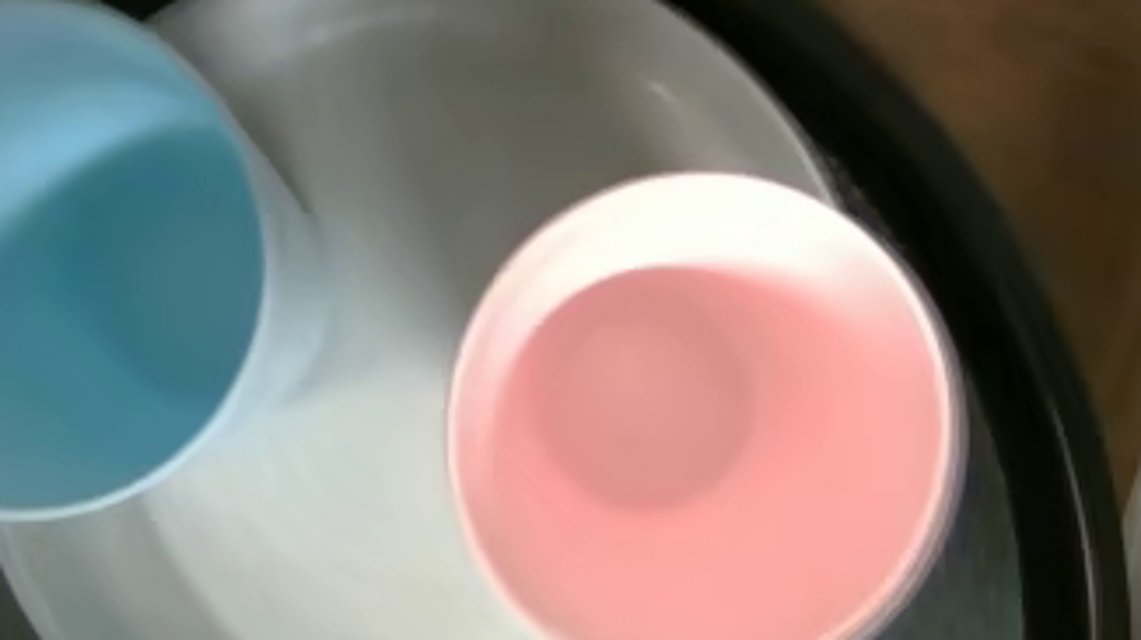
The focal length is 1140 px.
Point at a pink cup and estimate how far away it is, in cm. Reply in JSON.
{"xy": [701, 389], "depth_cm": 25.1}
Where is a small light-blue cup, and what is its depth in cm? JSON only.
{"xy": [26, 243], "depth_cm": 22.1}
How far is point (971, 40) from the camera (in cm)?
26.4
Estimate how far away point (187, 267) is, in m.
0.247
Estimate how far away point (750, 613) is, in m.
0.190
